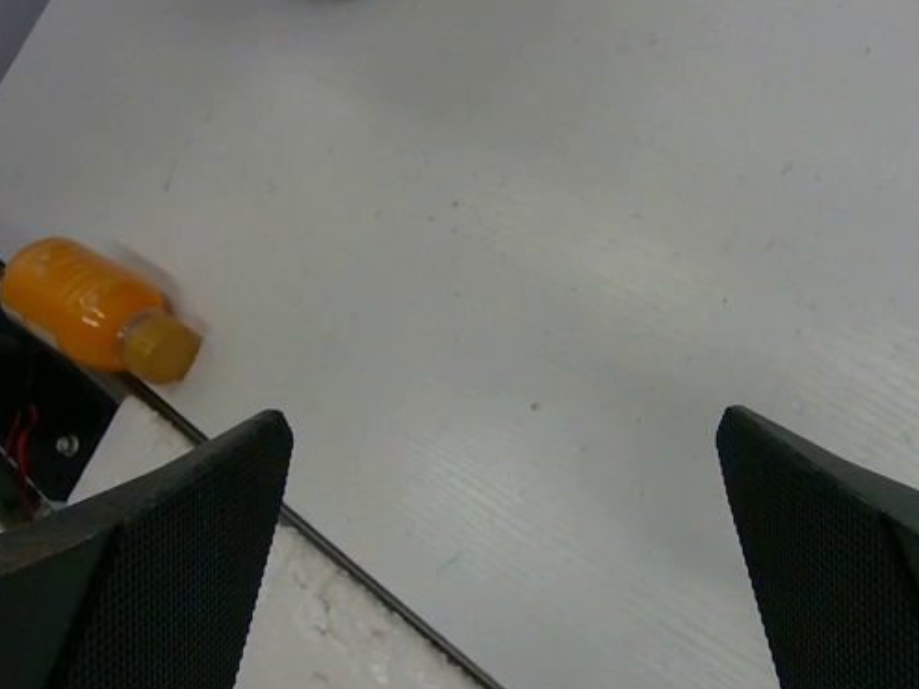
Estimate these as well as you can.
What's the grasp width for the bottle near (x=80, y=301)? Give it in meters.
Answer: 0.060
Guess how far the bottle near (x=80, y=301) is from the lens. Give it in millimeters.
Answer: 418
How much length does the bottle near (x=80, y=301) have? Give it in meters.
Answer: 0.123
